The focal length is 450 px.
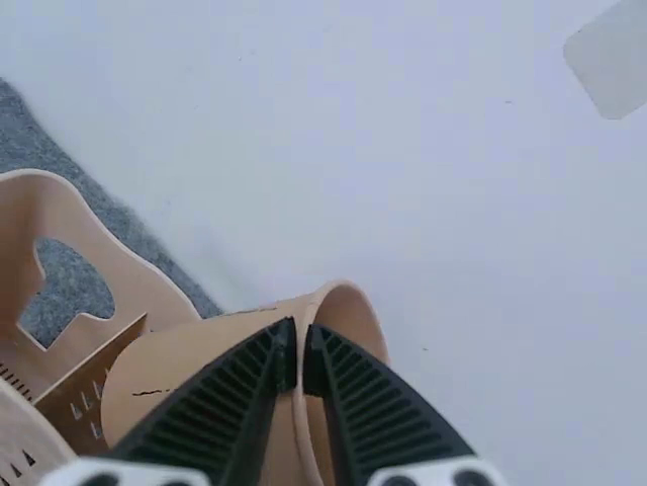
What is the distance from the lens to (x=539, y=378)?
0.382m

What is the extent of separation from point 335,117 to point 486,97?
0.359 feet

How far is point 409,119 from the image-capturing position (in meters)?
0.333

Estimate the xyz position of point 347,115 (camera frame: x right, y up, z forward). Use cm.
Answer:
(1.1, 9.7, 34.5)

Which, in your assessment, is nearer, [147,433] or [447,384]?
[147,433]

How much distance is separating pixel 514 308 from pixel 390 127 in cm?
17.3

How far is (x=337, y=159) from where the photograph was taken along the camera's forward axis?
36.3 cm

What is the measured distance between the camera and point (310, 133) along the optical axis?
1.181ft

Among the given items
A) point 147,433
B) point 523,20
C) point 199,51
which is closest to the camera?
point 147,433

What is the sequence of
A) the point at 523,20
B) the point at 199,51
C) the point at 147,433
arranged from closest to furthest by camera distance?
the point at 147,433 → the point at 523,20 → the point at 199,51

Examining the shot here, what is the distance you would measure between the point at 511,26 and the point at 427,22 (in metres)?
0.053

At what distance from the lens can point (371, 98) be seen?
33.5cm

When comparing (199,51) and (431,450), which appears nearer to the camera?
(431,450)

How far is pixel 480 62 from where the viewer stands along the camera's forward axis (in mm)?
304

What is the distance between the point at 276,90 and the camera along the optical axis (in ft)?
1.154

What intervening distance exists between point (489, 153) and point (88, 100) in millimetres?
340

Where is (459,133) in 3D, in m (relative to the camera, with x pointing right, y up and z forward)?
(0.091, 0.079, 0.326)

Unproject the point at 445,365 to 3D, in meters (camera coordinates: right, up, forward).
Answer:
(0.101, -0.109, 0.410)

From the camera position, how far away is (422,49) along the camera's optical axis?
0.310 m

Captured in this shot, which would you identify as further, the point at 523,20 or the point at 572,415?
the point at 572,415

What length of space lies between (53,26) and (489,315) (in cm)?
43.4

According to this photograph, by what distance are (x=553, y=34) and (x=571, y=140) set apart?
2.64 inches

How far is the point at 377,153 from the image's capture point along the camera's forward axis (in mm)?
351
